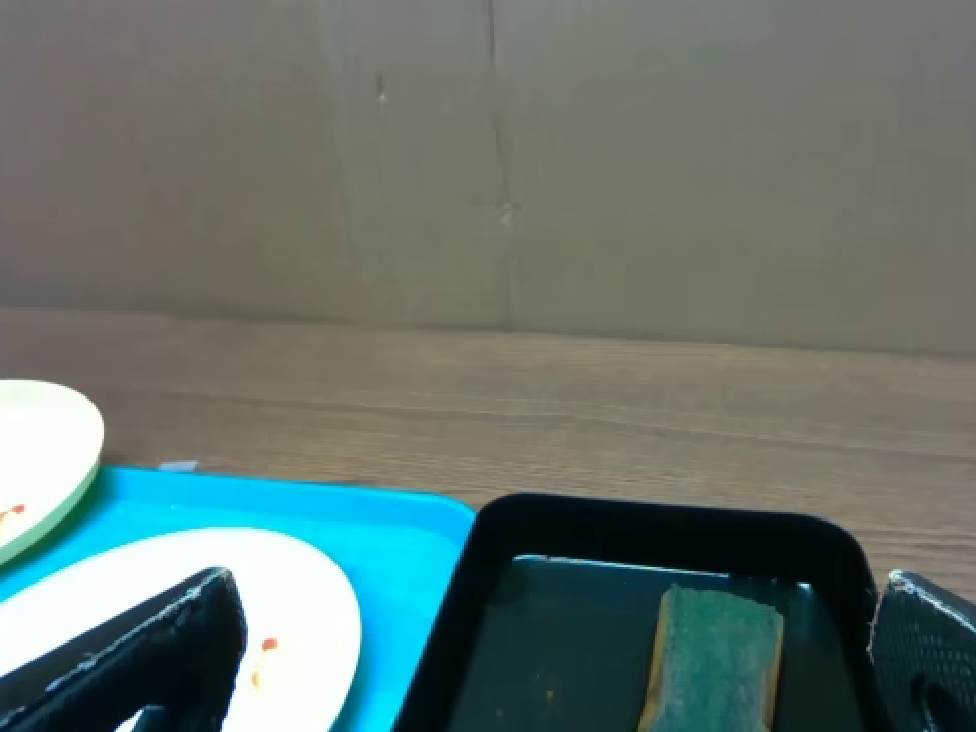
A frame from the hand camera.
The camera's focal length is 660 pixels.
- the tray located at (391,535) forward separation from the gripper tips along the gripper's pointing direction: 9.1 inches
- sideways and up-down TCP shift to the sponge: Right: 2.6 inches, down: 5.8 inches
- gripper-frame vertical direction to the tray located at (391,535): Down
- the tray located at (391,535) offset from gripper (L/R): Left: 3.8 inches
